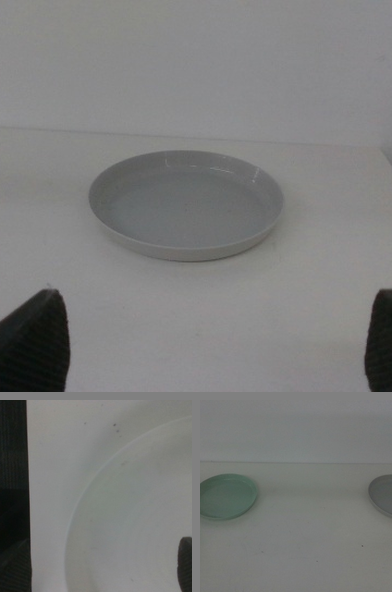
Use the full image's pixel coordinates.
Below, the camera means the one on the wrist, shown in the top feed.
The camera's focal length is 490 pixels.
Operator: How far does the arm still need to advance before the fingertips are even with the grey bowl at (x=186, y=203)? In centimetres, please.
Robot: 35.0 centimetres
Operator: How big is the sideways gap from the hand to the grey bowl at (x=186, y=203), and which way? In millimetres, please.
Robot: 12 millimetres left
